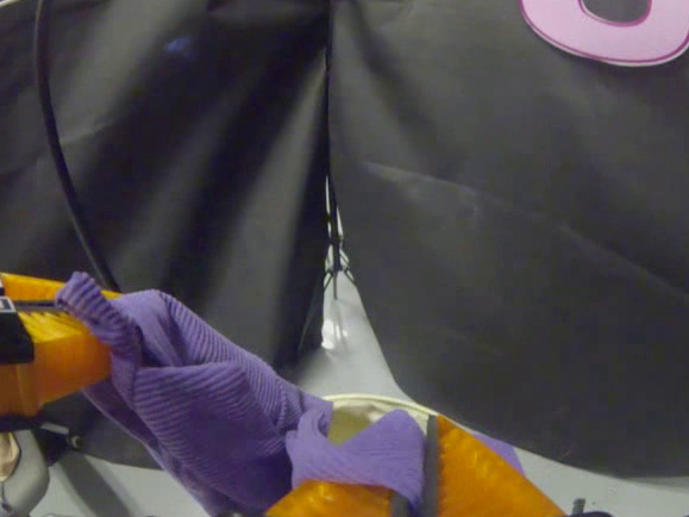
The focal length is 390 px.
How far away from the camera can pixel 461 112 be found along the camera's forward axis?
1.731 ft

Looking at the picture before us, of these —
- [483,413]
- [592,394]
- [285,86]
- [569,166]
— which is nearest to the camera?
[569,166]

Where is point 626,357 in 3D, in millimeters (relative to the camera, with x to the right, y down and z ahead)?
(445, 184, 467)

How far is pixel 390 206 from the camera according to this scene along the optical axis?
68.7 centimetres

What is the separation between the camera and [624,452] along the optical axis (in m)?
0.529

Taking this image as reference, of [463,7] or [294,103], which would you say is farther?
[294,103]

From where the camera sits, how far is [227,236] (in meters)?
0.768

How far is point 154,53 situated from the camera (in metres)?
0.502

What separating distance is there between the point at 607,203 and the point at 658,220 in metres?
0.078

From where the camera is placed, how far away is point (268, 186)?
74.1 centimetres

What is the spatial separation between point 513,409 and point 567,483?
11.90 inches

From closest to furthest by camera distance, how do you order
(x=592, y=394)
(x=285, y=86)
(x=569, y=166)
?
(x=569, y=166), (x=592, y=394), (x=285, y=86)

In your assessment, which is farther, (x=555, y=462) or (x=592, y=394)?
(x=555, y=462)

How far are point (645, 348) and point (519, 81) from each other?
50.3cm

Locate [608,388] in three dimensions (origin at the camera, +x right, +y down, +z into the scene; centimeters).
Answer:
(45.3, 26.4, 51.1)

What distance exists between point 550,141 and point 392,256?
0.396 meters

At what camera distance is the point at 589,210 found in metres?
0.440

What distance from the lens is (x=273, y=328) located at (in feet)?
2.960

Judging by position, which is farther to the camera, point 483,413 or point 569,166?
point 483,413

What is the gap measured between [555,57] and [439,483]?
545 millimetres

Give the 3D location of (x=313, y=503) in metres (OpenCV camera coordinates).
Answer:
(-0.012, 0.073, 0.082)

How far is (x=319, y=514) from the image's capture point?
0.254 feet

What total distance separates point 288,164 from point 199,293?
370 mm
